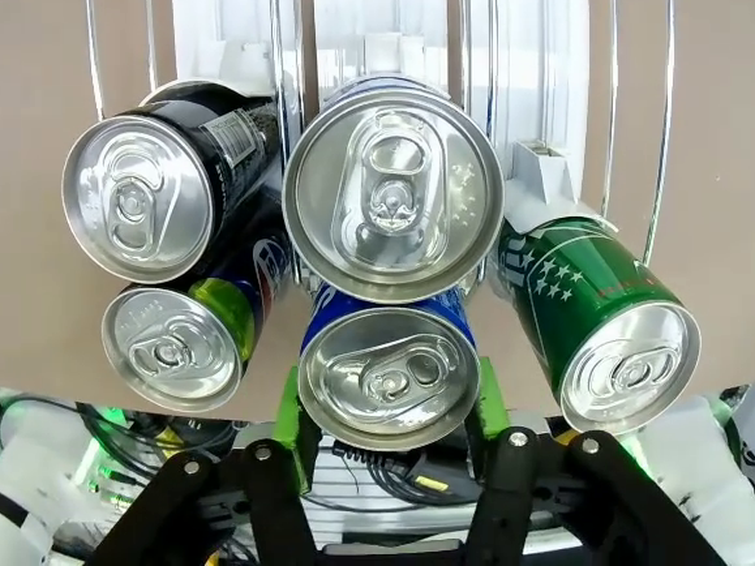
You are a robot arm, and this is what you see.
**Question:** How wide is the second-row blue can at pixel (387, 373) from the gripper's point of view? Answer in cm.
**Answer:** Looks like 4.9 centimetres.

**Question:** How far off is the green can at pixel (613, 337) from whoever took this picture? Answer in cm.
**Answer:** 11.9 centimetres, roughly.

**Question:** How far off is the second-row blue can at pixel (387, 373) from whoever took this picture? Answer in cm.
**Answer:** I'd estimate 12.6 centimetres.

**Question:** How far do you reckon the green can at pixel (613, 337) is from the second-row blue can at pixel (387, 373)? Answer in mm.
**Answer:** 66 millimetres or so.

